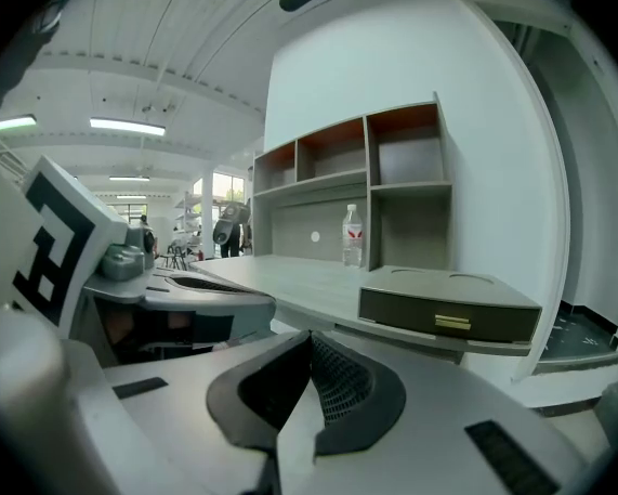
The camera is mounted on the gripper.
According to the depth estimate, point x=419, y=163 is 0.466 metres from the camera.
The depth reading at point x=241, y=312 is 0.106 metres.
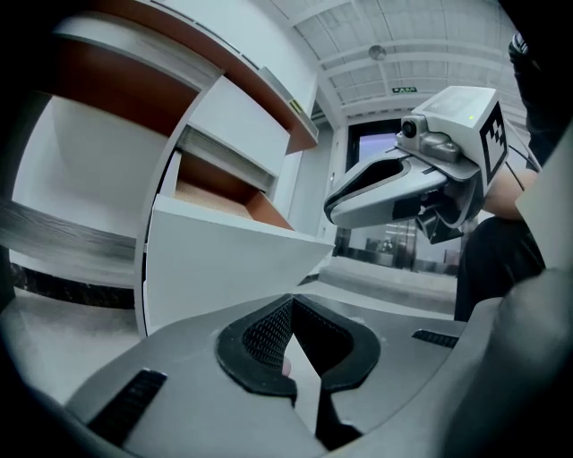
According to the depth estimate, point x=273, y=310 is 0.080 metres from the camera.
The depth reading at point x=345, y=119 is 1.838 metres.
